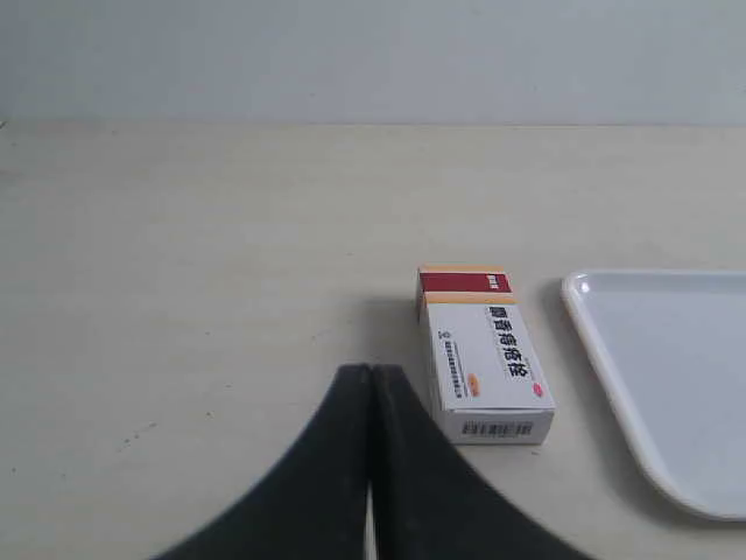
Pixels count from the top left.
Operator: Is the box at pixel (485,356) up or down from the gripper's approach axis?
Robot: down
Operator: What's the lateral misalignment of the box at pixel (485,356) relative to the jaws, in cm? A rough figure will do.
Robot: 6 centimeters to the right
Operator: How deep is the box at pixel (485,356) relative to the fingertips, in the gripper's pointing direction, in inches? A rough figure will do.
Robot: roughly 7 inches
